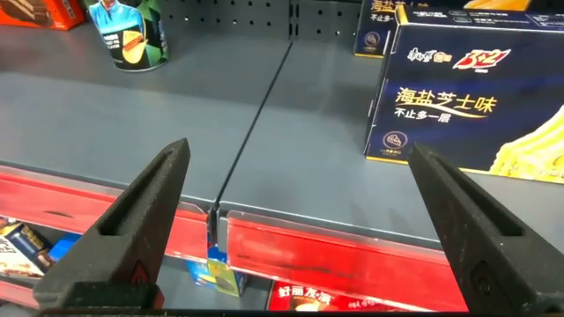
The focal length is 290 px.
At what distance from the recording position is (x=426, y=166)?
4.25 inches

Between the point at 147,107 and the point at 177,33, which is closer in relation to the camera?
the point at 147,107

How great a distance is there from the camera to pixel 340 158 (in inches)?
9.15

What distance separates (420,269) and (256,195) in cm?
11.4

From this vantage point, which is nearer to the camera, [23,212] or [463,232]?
[463,232]

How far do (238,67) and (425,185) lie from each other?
29.2cm

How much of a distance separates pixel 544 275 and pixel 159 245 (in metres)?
0.101

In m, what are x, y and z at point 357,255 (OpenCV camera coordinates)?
(0.047, 0.062, 0.180)

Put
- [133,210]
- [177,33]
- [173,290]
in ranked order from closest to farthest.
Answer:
1. [133,210]
2. [177,33]
3. [173,290]

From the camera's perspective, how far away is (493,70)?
0.539ft

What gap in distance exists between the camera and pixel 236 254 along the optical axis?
0.666 ft

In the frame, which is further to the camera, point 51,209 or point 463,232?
point 51,209

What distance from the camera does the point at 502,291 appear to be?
0.070 meters

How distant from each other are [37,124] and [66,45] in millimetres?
187

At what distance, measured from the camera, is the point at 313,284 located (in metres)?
0.197

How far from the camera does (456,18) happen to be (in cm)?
16.4

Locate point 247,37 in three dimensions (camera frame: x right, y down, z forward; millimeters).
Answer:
(-50, -172, 410)

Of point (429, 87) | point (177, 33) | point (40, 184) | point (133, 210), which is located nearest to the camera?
point (133, 210)

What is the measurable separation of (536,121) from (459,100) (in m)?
0.049

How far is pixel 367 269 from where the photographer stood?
182 millimetres

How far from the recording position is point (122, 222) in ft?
0.262

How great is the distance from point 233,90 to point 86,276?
27.1 cm

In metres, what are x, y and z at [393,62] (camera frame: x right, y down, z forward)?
(0.067, -0.058, 0.174)
